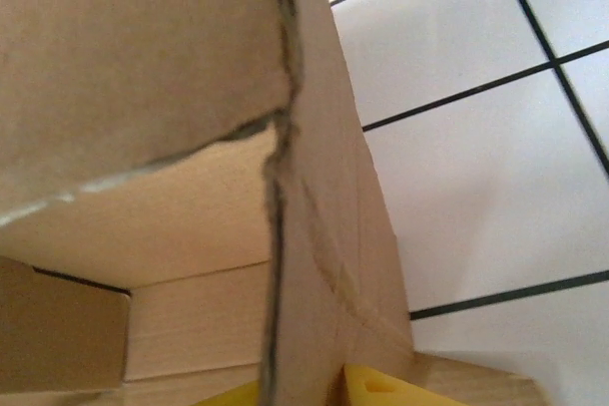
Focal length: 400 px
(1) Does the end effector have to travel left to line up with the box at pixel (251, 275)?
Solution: Yes.
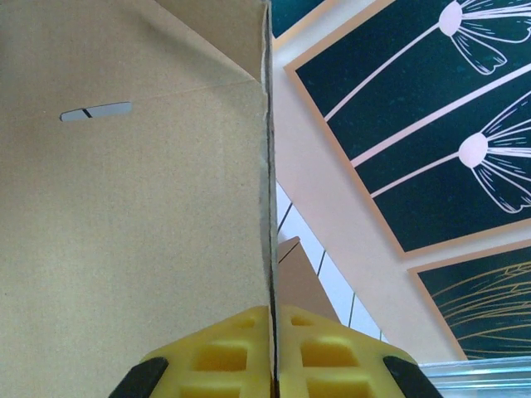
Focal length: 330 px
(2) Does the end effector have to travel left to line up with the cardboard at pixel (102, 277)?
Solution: Yes.
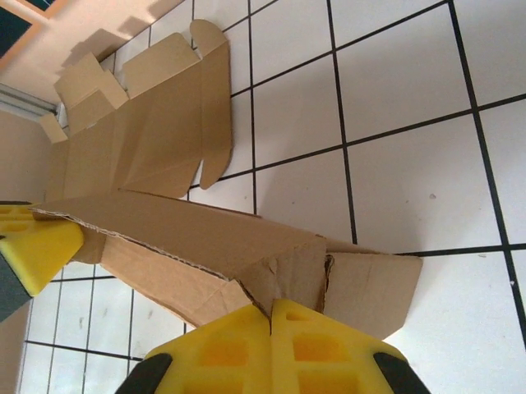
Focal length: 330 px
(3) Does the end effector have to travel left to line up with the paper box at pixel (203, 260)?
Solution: Yes.
